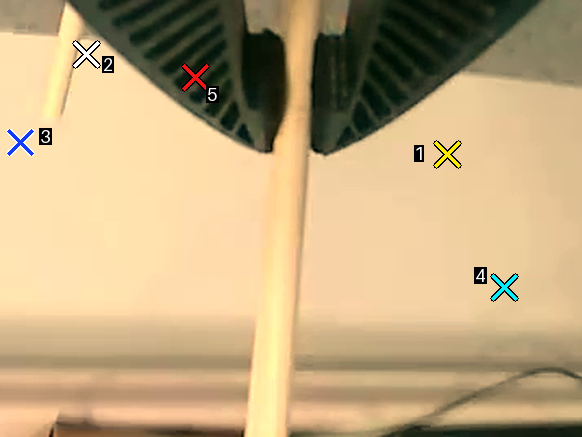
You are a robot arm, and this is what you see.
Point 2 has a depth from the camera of 493 millimetres.
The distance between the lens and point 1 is 545 millimetres.
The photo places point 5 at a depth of 107 millimetres.
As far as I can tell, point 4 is 510 millimetres from the camera.
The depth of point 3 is 452 millimetres.
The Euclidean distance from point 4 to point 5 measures 439 millimetres.
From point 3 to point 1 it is 296 millimetres.
